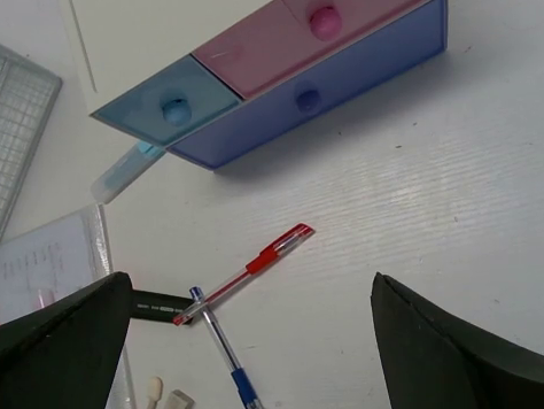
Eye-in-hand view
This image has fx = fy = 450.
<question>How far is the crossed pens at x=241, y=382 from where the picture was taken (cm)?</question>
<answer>37.8</answer>
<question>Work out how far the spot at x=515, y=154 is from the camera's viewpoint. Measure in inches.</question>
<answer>13.3</answer>
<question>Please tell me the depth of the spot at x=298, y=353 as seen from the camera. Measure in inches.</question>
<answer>14.6</answer>
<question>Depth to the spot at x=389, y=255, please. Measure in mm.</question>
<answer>357</answer>
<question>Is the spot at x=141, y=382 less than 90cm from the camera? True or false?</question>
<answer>true</answer>
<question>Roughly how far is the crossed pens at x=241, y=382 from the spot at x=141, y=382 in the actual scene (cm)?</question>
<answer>11.0</answer>
